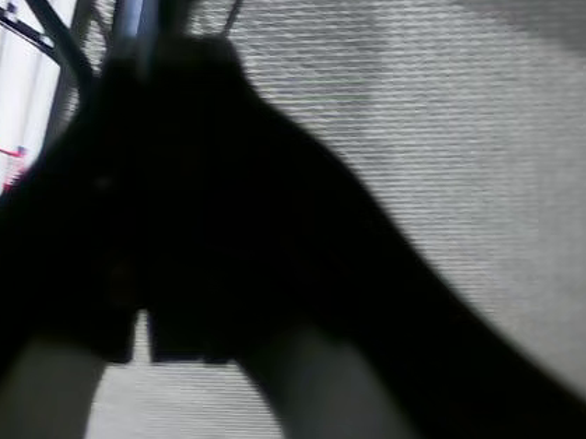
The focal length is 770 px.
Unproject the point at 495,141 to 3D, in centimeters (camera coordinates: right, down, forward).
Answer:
(15.2, -6.2, 61.1)

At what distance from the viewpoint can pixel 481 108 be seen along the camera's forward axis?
0.593 m

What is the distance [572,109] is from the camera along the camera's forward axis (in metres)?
0.597

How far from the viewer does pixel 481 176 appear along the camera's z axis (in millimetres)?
631

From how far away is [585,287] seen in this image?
2.308 ft

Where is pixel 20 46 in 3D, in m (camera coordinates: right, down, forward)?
(-0.199, -0.125, 0.529)

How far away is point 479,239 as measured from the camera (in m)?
0.669

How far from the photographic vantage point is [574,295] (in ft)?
2.330

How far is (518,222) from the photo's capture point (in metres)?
0.659

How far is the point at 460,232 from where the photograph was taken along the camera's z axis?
0.664 m

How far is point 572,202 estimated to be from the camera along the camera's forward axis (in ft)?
2.127
